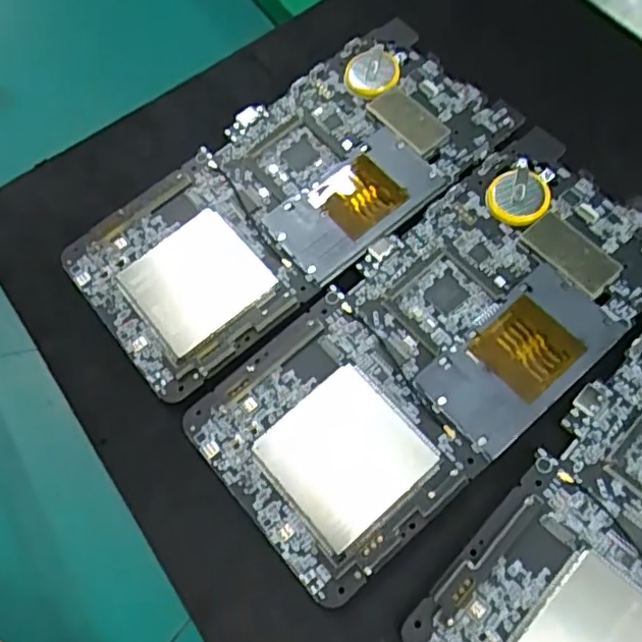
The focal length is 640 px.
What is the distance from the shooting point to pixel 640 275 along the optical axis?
0.20 m

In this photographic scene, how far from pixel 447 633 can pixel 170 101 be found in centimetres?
21.1

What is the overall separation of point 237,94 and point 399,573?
17.6cm

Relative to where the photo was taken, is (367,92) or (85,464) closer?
(85,464)

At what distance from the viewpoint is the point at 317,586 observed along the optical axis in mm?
176

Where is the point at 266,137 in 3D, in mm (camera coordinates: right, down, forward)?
(-20, -67, 231)

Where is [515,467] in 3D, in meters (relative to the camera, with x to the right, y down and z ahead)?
(0.056, 0.042, 0.183)

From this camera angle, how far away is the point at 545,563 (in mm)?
171

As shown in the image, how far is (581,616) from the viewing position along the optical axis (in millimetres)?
164

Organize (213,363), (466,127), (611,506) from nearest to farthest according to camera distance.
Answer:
1. (611,506)
2. (213,363)
3. (466,127)

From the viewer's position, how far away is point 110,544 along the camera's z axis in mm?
195

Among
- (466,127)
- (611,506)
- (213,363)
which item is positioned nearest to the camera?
(611,506)

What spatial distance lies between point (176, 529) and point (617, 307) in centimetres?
14.8

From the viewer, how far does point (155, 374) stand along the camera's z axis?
0.20 m

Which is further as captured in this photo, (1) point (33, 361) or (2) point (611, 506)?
(1) point (33, 361)

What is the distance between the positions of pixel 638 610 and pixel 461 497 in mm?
51

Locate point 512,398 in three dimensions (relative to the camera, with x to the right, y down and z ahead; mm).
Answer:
(55, 22, 183)

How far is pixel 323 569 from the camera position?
177 millimetres

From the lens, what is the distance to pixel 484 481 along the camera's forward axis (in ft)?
0.60

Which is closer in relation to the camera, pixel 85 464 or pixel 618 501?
pixel 618 501

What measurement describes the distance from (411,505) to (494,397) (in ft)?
0.13

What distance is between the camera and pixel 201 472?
0.19m

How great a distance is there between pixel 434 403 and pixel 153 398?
0.09 m
